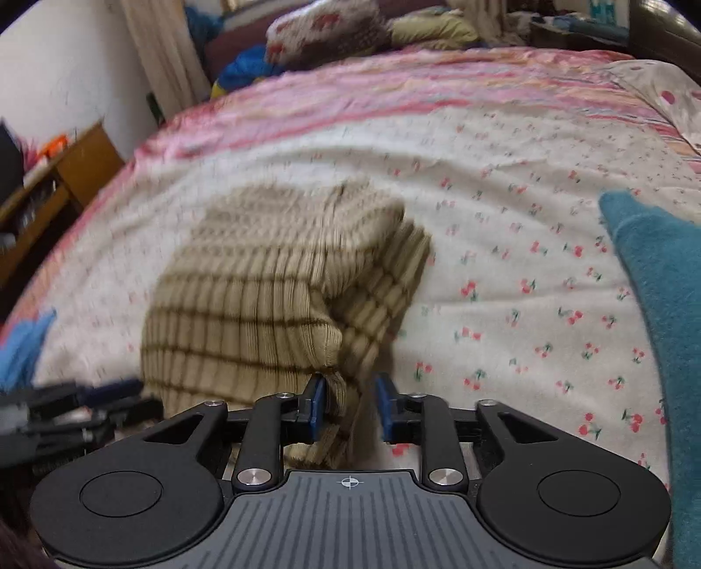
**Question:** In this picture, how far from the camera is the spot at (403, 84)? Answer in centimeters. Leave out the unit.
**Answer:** 55.6

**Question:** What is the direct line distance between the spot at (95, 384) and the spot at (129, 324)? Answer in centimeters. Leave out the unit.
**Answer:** 8.0

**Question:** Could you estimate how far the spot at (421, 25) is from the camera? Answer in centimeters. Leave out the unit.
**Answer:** 101.9

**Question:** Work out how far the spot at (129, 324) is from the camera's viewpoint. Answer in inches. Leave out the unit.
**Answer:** 11.8

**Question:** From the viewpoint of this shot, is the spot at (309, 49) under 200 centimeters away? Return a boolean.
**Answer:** true

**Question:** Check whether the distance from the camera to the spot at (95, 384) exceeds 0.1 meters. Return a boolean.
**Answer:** true

